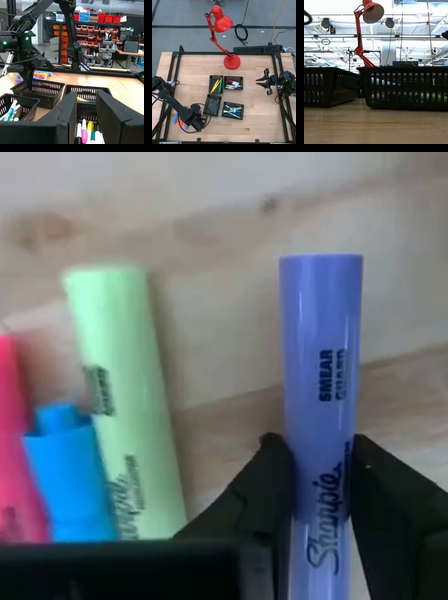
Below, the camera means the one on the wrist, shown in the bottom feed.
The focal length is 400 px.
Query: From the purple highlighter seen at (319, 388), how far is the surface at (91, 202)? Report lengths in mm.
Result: It's about 71 mm.
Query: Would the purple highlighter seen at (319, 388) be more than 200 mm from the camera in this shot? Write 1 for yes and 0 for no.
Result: 0
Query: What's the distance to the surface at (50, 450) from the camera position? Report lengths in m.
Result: 0.100 m.
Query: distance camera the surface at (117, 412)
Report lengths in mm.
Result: Looks like 94 mm.
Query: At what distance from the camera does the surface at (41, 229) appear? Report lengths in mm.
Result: The camera is 105 mm from the surface at (41, 229).
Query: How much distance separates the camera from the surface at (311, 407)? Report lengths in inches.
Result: 3.2 in or so.
